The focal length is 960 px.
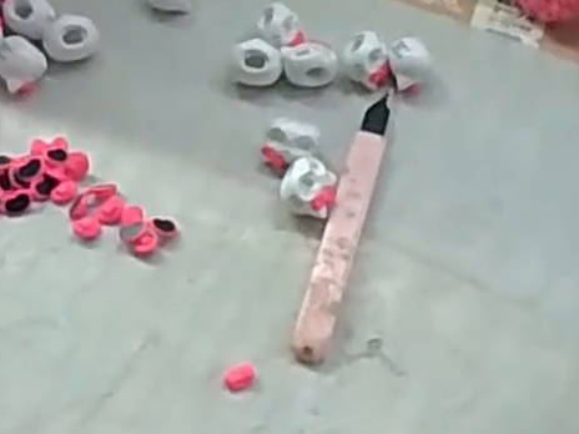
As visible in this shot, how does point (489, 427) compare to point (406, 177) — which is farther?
point (406, 177)

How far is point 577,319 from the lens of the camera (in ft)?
1.325

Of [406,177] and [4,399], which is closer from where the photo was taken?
[4,399]

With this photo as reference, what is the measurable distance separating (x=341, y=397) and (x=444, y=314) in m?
0.059

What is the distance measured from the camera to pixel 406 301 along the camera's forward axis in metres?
0.408

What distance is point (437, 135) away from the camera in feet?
1.498

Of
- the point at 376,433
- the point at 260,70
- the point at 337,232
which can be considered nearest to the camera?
the point at 376,433

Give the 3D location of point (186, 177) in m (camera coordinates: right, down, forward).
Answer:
(-0.046, -0.018, 0.440)

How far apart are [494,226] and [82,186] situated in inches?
7.29

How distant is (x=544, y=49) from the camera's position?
19.39 inches

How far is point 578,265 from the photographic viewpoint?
16.55 inches

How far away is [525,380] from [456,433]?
0.125ft

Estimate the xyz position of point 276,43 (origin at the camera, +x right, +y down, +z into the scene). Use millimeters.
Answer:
(-6, -85, 471)

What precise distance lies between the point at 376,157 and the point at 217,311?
0.336 feet

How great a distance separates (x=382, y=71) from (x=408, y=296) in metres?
0.118

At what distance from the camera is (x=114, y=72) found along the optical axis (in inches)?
18.58

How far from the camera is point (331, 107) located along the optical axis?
0.464 metres

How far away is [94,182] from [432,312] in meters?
0.160

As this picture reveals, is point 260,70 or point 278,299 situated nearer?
point 278,299

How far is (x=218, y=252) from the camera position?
0.418 m

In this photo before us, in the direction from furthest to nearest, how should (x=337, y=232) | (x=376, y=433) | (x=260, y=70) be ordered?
(x=260, y=70), (x=337, y=232), (x=376, y=433)

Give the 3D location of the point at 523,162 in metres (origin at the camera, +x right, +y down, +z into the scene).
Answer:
(0.112, -0.026, 0.451)

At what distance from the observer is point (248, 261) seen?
1.366ft
